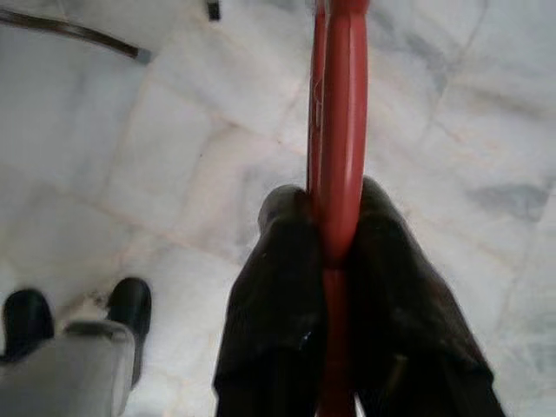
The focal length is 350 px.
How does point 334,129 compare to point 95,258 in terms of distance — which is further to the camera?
point 95,258

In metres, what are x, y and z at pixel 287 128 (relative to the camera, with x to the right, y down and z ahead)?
(0.013, -0.144, 0.686)

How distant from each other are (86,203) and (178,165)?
0.17 meters

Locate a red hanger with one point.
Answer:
(337,129)

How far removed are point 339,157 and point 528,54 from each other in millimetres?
1046

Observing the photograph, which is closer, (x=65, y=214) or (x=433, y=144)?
(x=65, y=214)

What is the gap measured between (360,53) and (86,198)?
25.41 inches

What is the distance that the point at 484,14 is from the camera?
83.3cm

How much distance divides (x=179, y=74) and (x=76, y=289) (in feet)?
1.39

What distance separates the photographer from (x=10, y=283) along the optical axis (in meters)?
0.57

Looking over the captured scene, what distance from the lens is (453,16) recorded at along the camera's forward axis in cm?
81.2

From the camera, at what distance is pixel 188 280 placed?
623 millimetres

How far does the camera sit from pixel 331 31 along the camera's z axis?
0.215 ft

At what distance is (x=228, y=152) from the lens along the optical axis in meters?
0.66

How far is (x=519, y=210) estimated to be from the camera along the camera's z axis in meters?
0.81

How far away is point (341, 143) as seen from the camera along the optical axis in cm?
6.6

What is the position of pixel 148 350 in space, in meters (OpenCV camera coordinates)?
(-0.228, 0.258, 0.599)

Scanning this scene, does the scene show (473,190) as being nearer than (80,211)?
No
